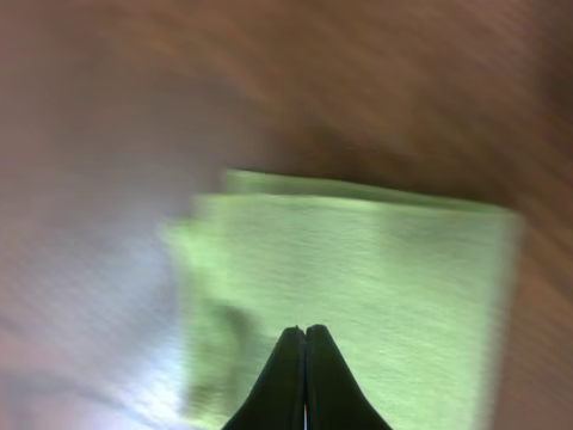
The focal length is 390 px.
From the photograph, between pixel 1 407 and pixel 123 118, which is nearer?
pixel 123 118

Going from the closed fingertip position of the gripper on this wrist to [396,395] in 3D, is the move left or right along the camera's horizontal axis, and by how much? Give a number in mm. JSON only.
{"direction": "right", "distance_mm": 59}

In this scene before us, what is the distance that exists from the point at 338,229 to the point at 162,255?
10.0 centimetres

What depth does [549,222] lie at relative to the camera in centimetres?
20.0

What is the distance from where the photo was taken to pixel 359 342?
215 mm

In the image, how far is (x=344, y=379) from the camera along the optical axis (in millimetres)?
65

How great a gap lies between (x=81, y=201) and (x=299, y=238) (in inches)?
4.95

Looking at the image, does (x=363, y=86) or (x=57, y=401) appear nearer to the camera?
(x=363, y=86)

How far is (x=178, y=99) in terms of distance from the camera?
0.214 metres

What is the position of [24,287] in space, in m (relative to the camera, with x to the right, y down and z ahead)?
(-0.154, 0.042, 0.231)

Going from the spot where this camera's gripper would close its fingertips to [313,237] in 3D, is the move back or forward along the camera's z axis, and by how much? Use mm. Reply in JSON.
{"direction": "forward", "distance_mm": 118}

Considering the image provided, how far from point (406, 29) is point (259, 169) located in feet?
0.351

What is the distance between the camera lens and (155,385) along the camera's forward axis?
0.749 ft

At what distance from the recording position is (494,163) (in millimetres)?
201

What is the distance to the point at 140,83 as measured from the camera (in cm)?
21.5

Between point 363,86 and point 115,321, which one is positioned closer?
point 363,86

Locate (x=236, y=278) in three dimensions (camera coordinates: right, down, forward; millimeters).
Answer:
(-28, 36, 219)

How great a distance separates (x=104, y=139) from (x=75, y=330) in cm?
11.3

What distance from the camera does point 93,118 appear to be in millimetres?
219

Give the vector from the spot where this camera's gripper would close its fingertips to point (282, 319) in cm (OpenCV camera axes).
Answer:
(-0.5, 2.4, 12.3)

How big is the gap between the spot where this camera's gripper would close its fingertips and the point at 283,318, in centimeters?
12.5

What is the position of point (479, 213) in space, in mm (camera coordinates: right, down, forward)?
(103, -1, 203)

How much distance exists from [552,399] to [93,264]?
0.268 meters

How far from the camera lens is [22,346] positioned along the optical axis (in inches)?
9.25

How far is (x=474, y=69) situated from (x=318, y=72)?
0.082m
